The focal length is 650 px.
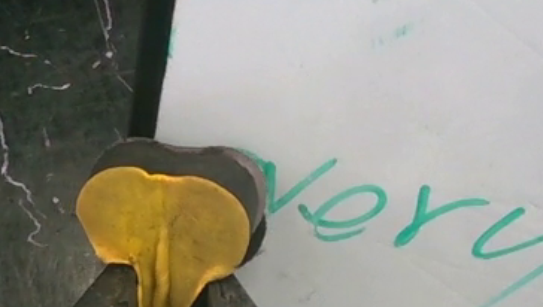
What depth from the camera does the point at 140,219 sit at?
12.2 centimetres

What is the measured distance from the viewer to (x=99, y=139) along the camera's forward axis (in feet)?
0.64

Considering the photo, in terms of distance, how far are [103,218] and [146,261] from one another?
12mm

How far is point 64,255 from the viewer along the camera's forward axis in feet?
0.59

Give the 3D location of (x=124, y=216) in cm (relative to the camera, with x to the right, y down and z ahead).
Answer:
(-2.9, 1.2, 12.3)

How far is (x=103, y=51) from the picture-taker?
0.673 ft

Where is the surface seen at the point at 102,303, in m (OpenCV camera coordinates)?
(-0.030, 0.026, 0.110)

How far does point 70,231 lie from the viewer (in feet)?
0.60

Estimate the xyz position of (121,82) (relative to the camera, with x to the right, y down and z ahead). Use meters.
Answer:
(-0.048, -0.022, 0.202)

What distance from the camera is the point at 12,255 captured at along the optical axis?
7.04 inches

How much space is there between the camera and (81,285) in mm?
179

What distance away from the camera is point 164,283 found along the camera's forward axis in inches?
4.88

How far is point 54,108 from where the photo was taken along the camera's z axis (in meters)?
0.20
